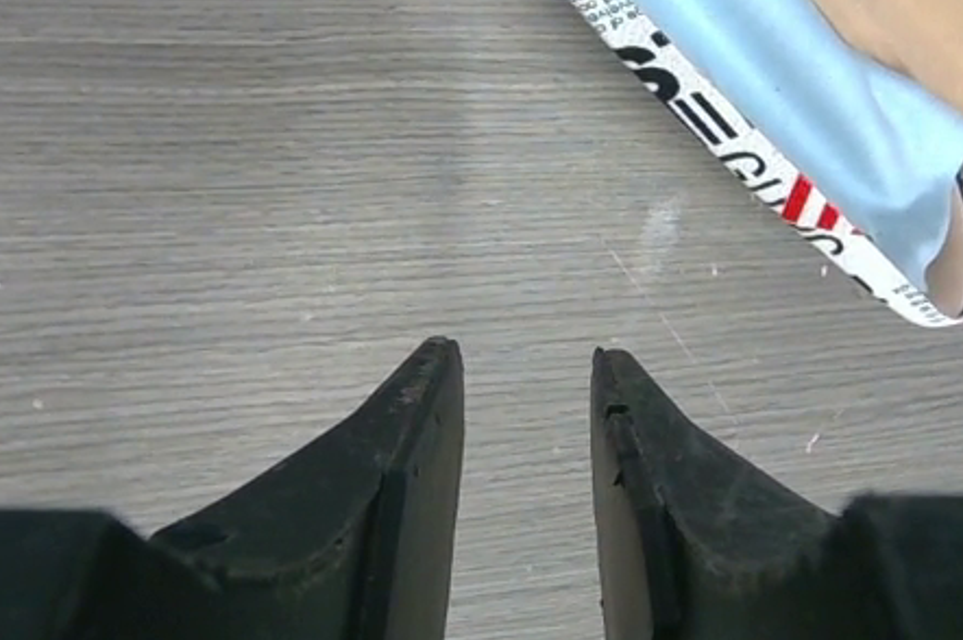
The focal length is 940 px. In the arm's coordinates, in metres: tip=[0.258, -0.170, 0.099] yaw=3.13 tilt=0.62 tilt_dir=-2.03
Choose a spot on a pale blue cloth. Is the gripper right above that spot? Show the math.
Pale blue cloth: pixel (750, 46)
Where the gripper would land: (422, 213)
Offset right in the image: about 0.072 m
Offset up in the image: about 0.041 m
Image right, in the arm's axes = (cos(yaw), sin(yaw)) = (cos(3.13), sin(3.13)) = (-1.000, 0.012)
Image up, in the arm's axes = (-sin(yaw), cos(yaw)) = (-0.012, -1.000)
Move = offset right * image right + offset up * image up = 0.072 * (-1.000, 0.012) + 0.041 * (-0.012, -1.000) = (-0.072, -0.040) m
New position = tip + move = (0.258, -0.170) + (-0.072, -0.040) = (0.186, -0.210) m
Distance to move = sqrt((-0.072)^2 + (-0.040)^2) = 0.082 m
Lined up (within 0.02 m)? 0.082 >= 0.02, so no
